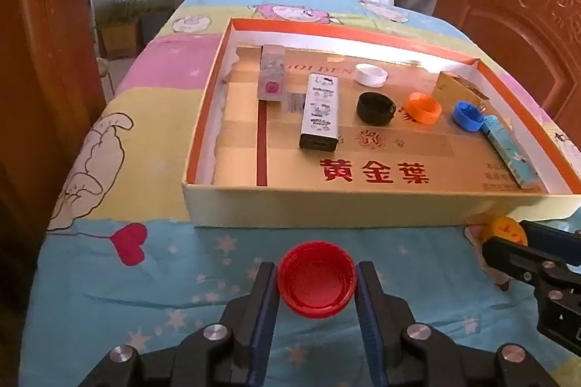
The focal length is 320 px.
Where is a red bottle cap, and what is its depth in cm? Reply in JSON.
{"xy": [315, 279], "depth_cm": 12.1}
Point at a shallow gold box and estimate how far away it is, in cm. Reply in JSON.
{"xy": [321, 202], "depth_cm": 15.1}
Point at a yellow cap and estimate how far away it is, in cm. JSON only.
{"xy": [507, 228], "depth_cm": 17.1}
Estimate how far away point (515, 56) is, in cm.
67.1
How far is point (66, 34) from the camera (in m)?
0.137
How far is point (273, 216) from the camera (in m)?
0.155
